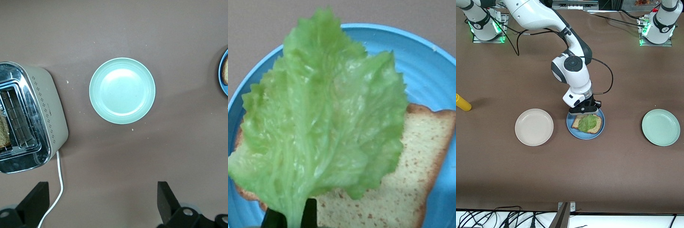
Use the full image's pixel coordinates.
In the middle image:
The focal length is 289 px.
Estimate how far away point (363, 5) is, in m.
0.229
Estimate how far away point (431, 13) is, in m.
0.215
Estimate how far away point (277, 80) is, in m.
0.144
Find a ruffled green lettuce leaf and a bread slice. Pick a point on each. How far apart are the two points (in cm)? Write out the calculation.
Ruffled green lettuce leaf: at (326, 126), depth ≈ 13.4 cm
Bread slice: at (408, 178), depth ≈ 18.3 cm
Difference across the image ≈ 6.5 cm
Depth difference = 18.3 − 13.4 = 4.9 cm
Distance = √(difference across the image² + depth difference²) = √(6.5² + 4.9²) = 8.1 cm
